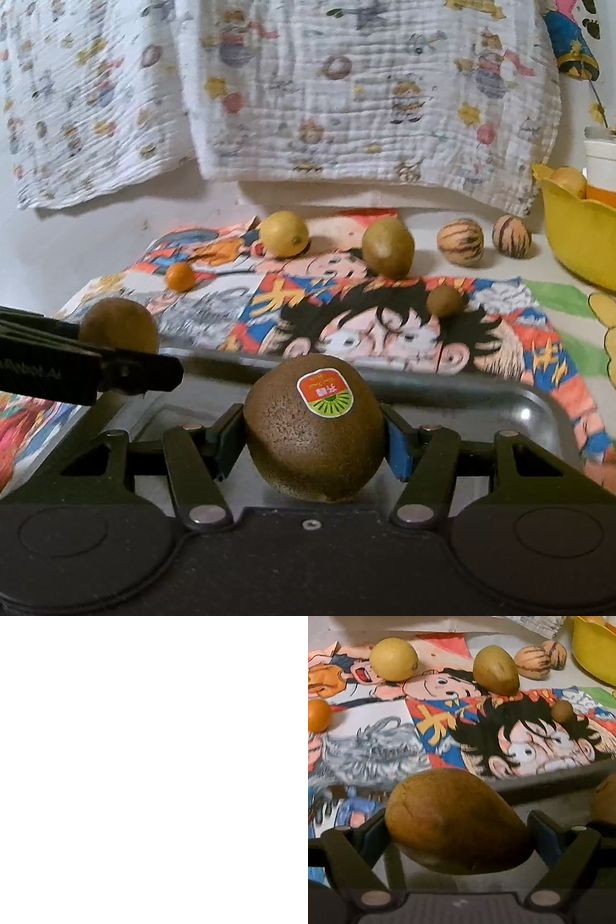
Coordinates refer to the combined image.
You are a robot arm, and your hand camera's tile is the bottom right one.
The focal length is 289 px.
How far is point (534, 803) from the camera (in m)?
0.24
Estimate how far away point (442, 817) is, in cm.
11.7
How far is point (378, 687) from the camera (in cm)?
34.5
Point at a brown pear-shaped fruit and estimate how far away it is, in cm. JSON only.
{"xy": [454, 817], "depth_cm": 11.7}
